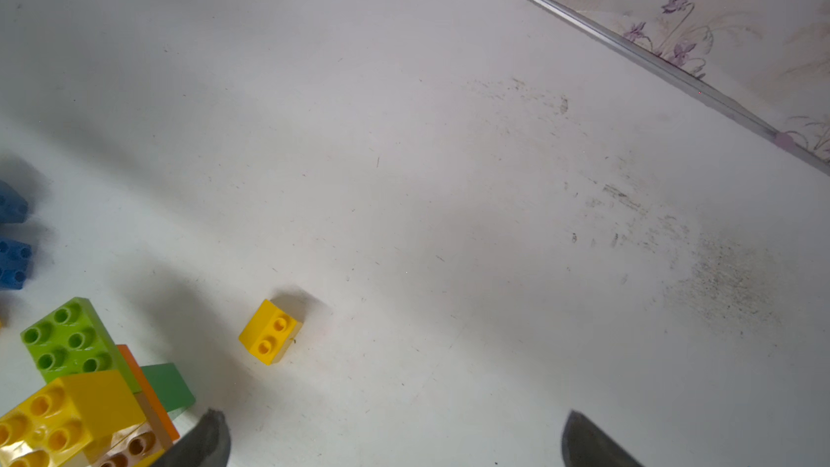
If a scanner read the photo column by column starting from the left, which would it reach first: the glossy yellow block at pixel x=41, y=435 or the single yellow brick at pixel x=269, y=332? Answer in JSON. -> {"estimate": "the glossy yellow block"}
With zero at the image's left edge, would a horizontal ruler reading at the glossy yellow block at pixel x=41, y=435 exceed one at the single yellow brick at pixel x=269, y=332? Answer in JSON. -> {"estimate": "no"}
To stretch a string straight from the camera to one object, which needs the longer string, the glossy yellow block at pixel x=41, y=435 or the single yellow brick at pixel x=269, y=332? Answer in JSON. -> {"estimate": "the single yellow brick"}
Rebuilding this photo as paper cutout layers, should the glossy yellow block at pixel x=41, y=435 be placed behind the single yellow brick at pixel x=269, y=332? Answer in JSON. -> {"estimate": "no"}
